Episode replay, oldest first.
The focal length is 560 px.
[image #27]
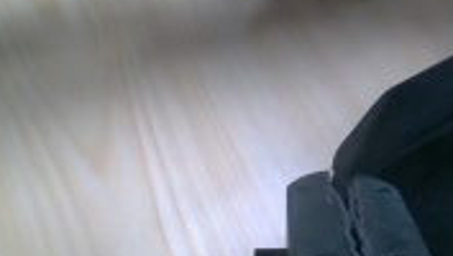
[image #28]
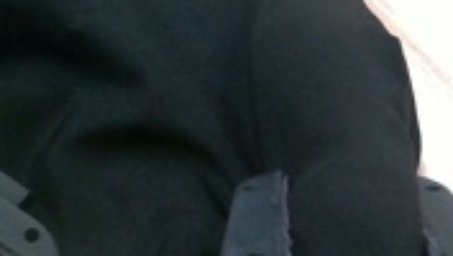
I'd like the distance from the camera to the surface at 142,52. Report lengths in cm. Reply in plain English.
13.6 cm, roughly.
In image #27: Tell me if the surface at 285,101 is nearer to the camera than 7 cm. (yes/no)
no
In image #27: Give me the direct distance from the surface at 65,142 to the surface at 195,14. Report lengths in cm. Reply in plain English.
My estimate is 6.4 cm.
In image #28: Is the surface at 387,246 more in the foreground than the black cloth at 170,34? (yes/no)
yes
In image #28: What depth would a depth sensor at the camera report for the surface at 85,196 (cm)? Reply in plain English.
Approximately 12.0 cm.
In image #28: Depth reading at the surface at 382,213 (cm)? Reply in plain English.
About 8.5 cm.
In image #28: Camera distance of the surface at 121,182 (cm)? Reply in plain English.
Its depth is about 12.0 cm.
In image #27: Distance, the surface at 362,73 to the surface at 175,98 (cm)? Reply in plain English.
Best guess: 5.9 cm.
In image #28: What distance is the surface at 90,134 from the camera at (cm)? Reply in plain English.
Roughly 12.8 cm from the viewpoint.
